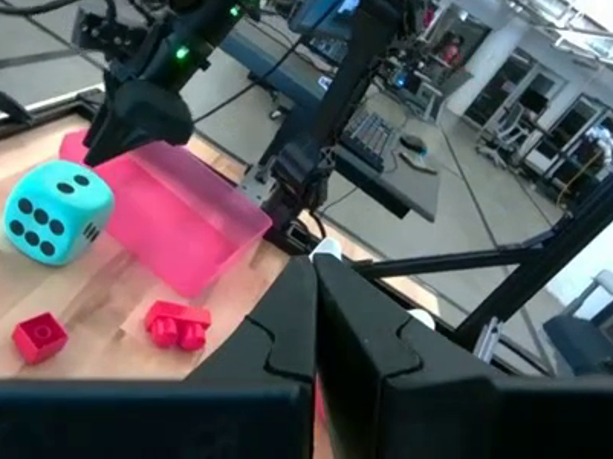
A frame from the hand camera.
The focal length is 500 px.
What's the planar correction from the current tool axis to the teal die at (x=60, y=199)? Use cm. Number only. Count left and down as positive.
(+21, +12)
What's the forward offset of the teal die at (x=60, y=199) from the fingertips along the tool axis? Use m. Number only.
0.35
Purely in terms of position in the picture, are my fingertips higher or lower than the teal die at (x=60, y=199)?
lower
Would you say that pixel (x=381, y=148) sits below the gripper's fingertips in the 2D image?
no
